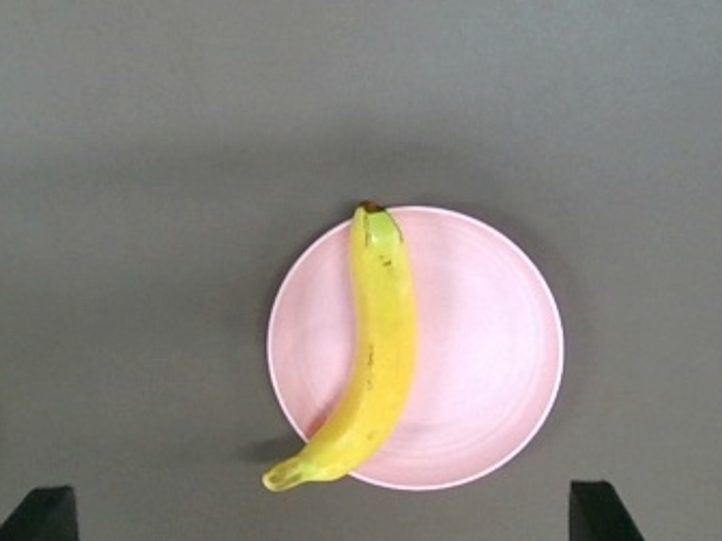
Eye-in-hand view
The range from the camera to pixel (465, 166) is 0.552 meters.
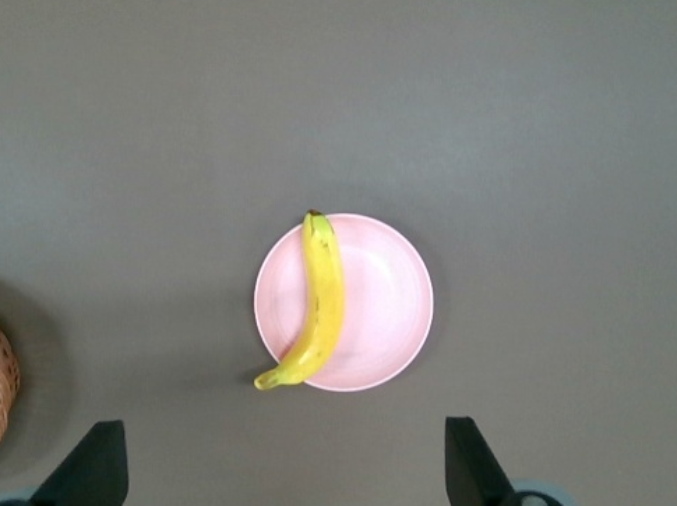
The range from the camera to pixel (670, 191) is 0.607 meters.
